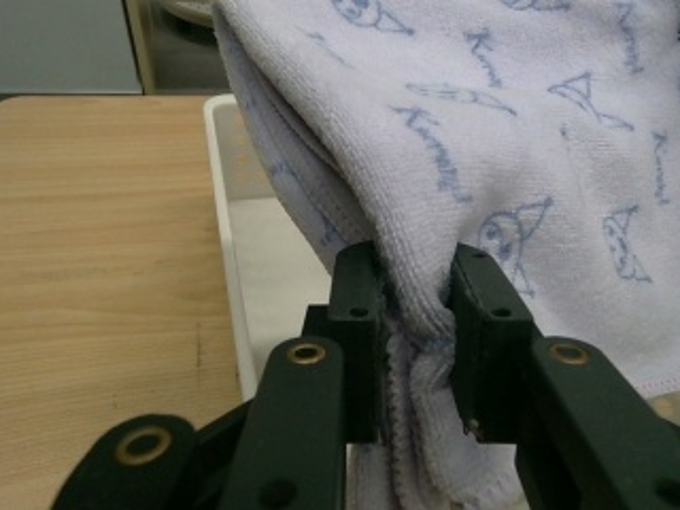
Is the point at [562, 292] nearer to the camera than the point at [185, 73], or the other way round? the point at [562, 292]
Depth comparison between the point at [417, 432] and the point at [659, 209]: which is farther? the point at [659, 209]
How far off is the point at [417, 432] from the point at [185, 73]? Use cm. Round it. about 169 centimeters
